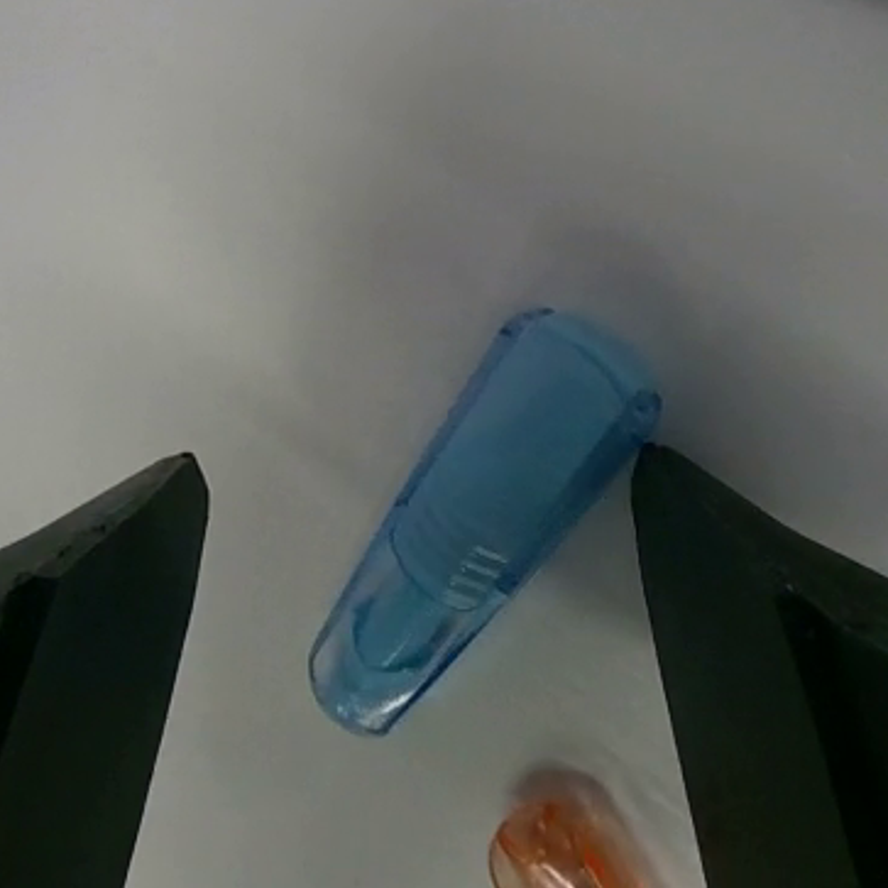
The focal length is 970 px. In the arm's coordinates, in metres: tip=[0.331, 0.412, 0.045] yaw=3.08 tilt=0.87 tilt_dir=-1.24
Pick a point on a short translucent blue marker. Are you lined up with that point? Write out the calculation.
Short translucent blue marker: at (485, 512)
Spot straight below the gripper: (426, 468)
Offset right in the image: about 0.010 m
Offset up in the image: about -0.005 m
Image right, in the arm's axes = (cos(yaw), sin(yaw)) = (cos(3.08), sin(3.08)) = (-0.998, 0.062)
Image up, in the arm's axes = (-sin(yaw), cos(yaw)) = (-0.062, -0.998)
Move = offset right * image right + offset up * image up = 0.010 * (-0.998, 0.062) + (-0.005) * (-0.062, -0.998) = (-0.010, 0.006) m
Target = tip + move = (0.331, 0.412) + (-0.010, 0.006) = (0.321, 0.418) m
Length of the move = sqrt((-0.010)^2 + 0.006^2) = 0.012 m
Lined up (within 0.02 m)? 0.012 < 0.02, so yes
